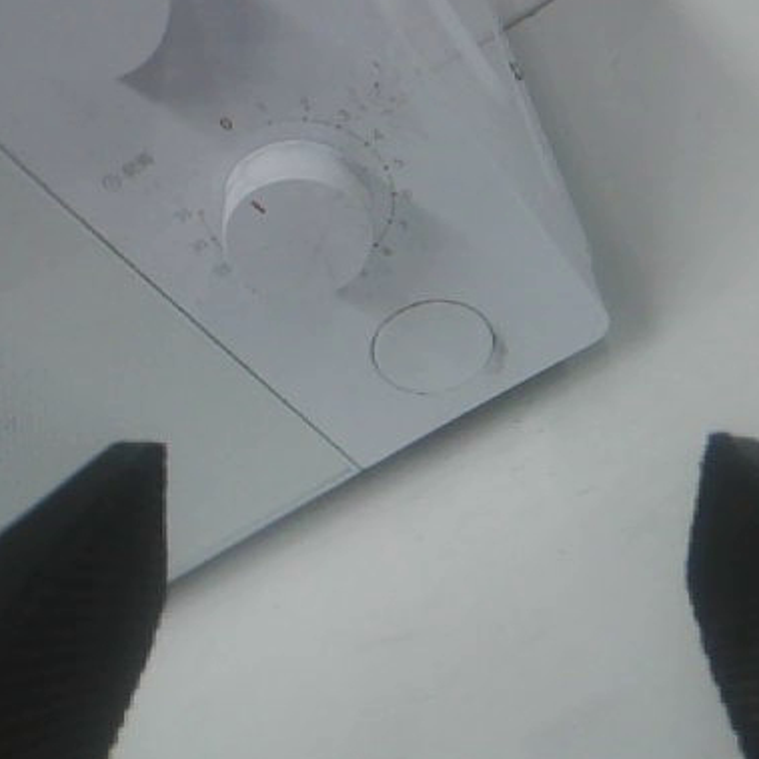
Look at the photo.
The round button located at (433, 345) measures 3.6 cm across.
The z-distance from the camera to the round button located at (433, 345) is 28.5 cm.
